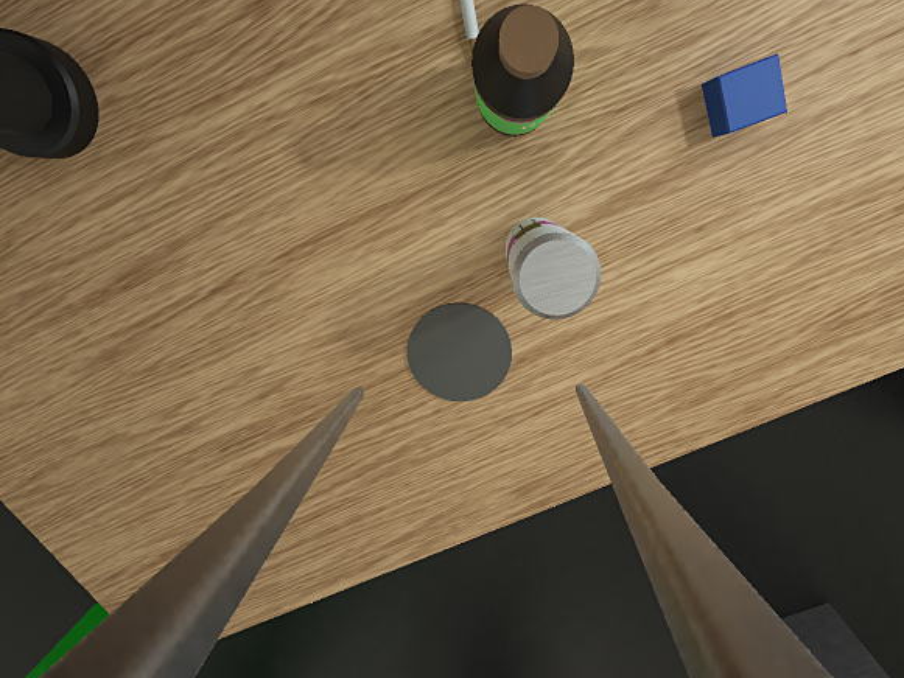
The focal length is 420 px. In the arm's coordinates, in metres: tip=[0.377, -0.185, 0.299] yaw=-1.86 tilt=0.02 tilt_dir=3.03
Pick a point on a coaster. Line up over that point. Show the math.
Coaster: pixel (459, 352)
Where the gripper would land: (482, 273)
Gap right in the image ≈ -0.024 m
Gap up in the image ≈ -0.075 m
Image right, in the arm's axes = (cos(yaw), sin(yaw)) = (cos(-1.86), sin(-1.86)) = (-0.285, -0.958)
Image up, in the arm's axes = (-sin(yaw), cos(yaw)) = (0.958, -0.285)
Move = gap right * image right + gap up * image up = -0.024 * (-0.285, -0.958) + (-0.075) * (0.958, -0.285) = (-0.065, 0.044) m
New position = tip + move = (0.377, -0.185) + (-0.065, 0.044) = (0.312, -0.141) m
Length of the move = sqrt((-0.065)^2 + 0.044^2) = 0.078 m
Lined up to begin with (within 0.02 m)? 0.078 >= 0.02, so no
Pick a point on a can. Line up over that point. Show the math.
Can: pixel (551, 269)
Where the gripper would land: (482, 273)
Gap right in the image ≈ 0.044 m
Gap up in the image ≈ 0.028 m
Image right, in the arm's axes = (cos(yaw), sin(yaw)) = (cos(-1.86), sin(-1.86)) = (-0.285, -0.958)
Image up, in the arm's axes = (-sin(yaw), cos(yaw)) = (0.958, -0.285)
Move = gap right * image right + gap up * image up = 0.044 * (-0.285, -0.958) + 0.028 * (0.958, -0.285) = (0.014, -0.050) m
New position = tip + move = (0.377, -0.185) + (0.014, -0.050) = (0.391, -0.235) m
Length of the move = sqrt(0.014^2 + (-0.050)^2) = 0.052 m
Lined up to begin with (within 0.02 m)? 0.052 >= 0.02, so no
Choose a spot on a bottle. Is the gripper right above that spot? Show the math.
Bottle: pixel (523, 64)
Where the gripper would land: (482, 273)
Gap right in the image ≈ 0.028 m
Gap up in the image ≈ 0.135 m
Image right, in the arm's axes = (cos(yaw), sin(yaw)) = (cos(-1.86), sin(-1.86)) = (-0.285, -0.958)
Image up, in the arm's axes = (-sin(yaw), cos(yaw)) = (0.958, -0.285)
Move = gap right * image right + gap up * image up = 0.028 * (-0.285, -0.958) + 0.135 * (0.958, -0.285) = (0.121, -0.065) m
New position = tip + move = (0.377, -0.185) + (0.121, -0.065) = (0.498, -0.250) m
Length of the move = sqrt(0.121^2 + (-0.065)^2) = 0.137 m
Lined up (within 0.02 m)? 0.137 >= 0.02, so no
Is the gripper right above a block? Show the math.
Block: pixel (744, 97)
Where the gripper would land: (482, 273)
Gap right in the image ≈ 0.203 m
Gap up in the image ≈ 0.138 m
Image right, in the arm's axes = (cos(yaw), sin(yaw)) = (cos(-1.86), sin(-1.86)) = (-0.285, -0.958)
Image up, in the arm's axes = (-sin(yaw), cos(yaw)) = (0.958, -0.285)
Move = gap right * image right + gap up * image up = 0.203 * (-0.285, -0.958) + 0.138 * (0.958, -0.285) = (0.074, -0.234) m
New position = tip + move = (0.377, -0.185) + (0.074, -0.234) = (0.451, -0.419) m
Length of the move = sqrt(0.074^2 + (-0.234)^2) = 0.245 m
Lined up (within 0.02 m)? 0.245 >= 0.02, so no
